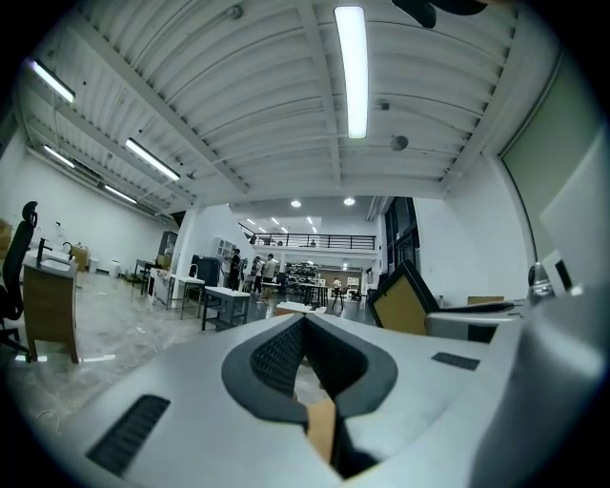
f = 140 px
What distance is the spot at pixel x=358, y=236 from the camera at, in m? 5.90 m
What distance is the spot at pixel x=344, y=270 from the camera at, in m? 6.16 m
What distance is the spot at pixel x=284, y=311 from the camera at, in m? 1.72 m
